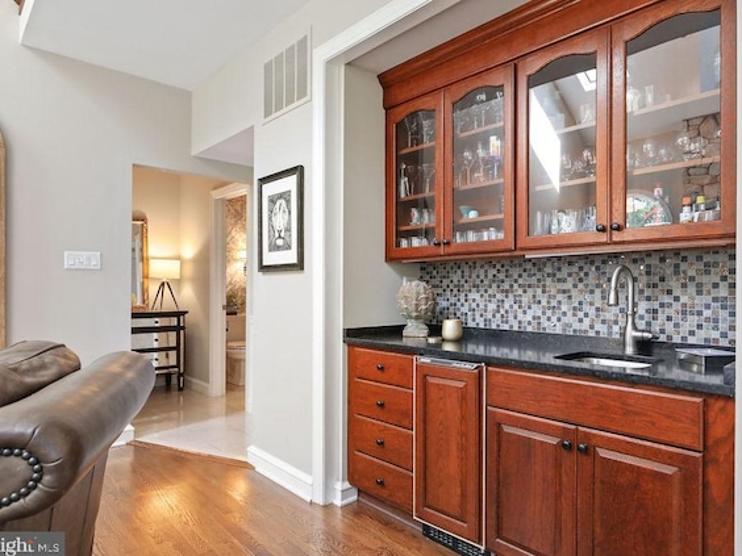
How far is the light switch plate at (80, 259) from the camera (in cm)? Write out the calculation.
Edges: (63, 260), (101, 261)
True size ≈ 26.2 cm
Apparent size = √((101 - 63)² + (261 - 260)²) = 38 px
Focal length ≈ 500 px
Depth = focal length × true size / apparent size = 500 × 26.2 / 38 = 344.7 cm
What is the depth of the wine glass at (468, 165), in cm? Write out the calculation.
Edges: (468, 149), (467, 185)
True size ≈ 17.9 cm
Apparent size = √((468 - 467)² + (185 - 149)²) = 36 px
Depth = focal length × true size / apparent size = 500 × 17.9 / 36 = 248.6 cm
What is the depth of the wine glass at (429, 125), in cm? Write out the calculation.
Edges: (428, 110), (429, 143)
True size ≈ 17.4 cm
Apparent size = √((429 - 428)² + (143 - 110)²) = 33 px
Depth = focal length × true size / apparent size = 500 × 17.4 / 33 = 263.6 cm
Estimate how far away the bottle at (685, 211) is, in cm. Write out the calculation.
Edges: (686, 195), (686, 223)
True size ≈ 9.6 cm
Apparent size = 223 - 195 = 28 px
Depth = focal length × true size / apparent size = 500 × 9.6 / 28 = 171.4 cm
